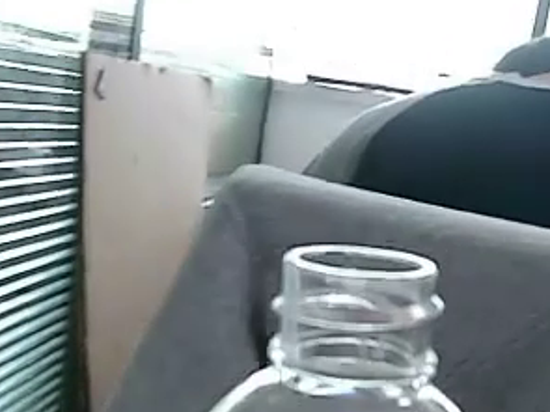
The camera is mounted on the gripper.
3D dist pixel (60, 329) to pixel (96, 56) - 36 cm
direct distance pixel (191, 75)–pixel (36, 235) - 45 cm
pixel (191, 75) camera depth - 140 cm
dist pixel (312, 43) to pixel (293, 68) - 18 cm
pixel (103, 43) depth (from camera) - 114 cm
camera depth of pixel (293, 68) - 210 cm
depth of pixel (36, 235) - 106 cm
depth to pixel (60, 329) - 114 cm
